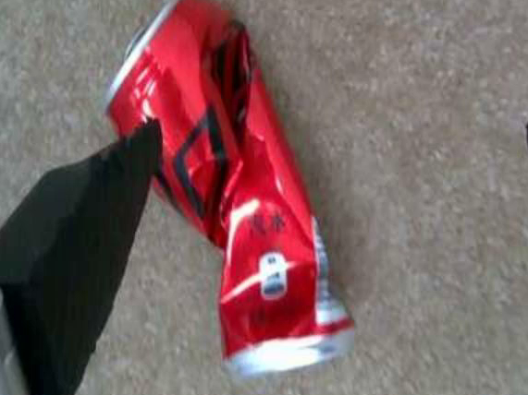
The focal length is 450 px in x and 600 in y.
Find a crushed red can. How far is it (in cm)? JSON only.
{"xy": [190, 77], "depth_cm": 16.6}
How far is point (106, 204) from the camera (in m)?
0.09
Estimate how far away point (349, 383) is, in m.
0.21
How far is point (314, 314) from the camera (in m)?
0.17
